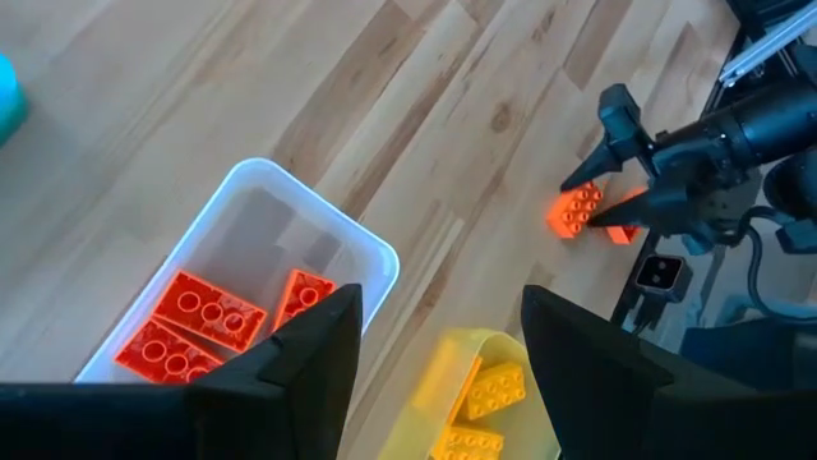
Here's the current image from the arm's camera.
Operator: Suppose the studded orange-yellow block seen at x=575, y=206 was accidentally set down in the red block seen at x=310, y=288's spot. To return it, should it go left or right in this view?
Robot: Right.
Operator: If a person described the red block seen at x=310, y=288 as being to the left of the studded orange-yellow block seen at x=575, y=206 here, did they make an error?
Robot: No.
